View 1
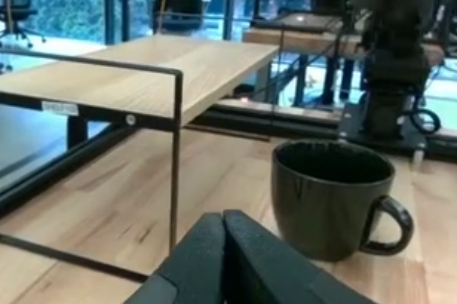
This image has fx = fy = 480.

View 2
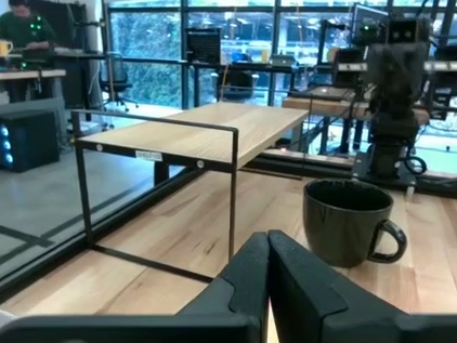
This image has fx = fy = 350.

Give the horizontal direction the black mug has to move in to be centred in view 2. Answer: Left
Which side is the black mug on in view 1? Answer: Right
